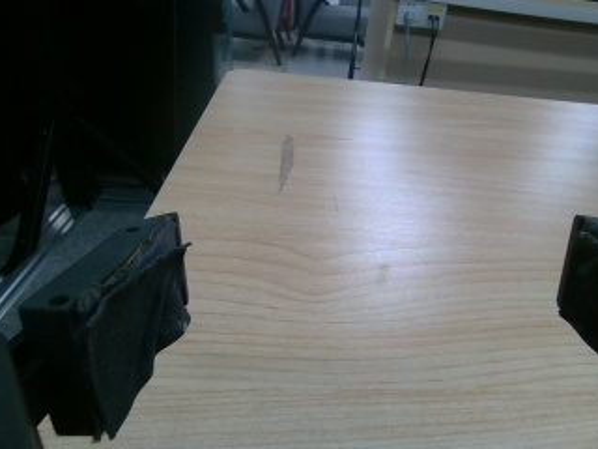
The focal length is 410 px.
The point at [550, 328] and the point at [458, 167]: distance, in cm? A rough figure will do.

The distance is about 16 cm.

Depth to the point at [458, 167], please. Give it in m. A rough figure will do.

It's 0.31 m away.

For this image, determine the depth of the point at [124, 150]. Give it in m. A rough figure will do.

About 1.29 m.

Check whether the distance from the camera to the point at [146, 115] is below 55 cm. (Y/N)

N

